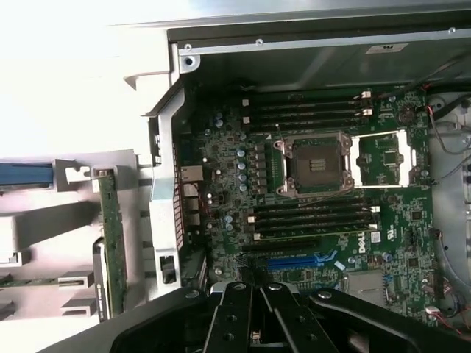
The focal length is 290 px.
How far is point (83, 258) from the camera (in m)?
0.36
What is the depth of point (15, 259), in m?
0.35
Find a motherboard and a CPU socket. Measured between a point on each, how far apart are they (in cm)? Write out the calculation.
Motherboard: pixel (306, 191), depth ~ 35.3 cm
CPU socket: pixel (314, 159), depth ~ 35.2 cm
Offset across the image ~ 4.0 cm
Depth offset = 35.3 - 35.2 = 0.1 cm
Total distance = sqrt(offset across the image**2 + depth offset**2) = sqrt(4.0**2 + 0.1**2) = 4.0 cm
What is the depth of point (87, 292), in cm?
36.5
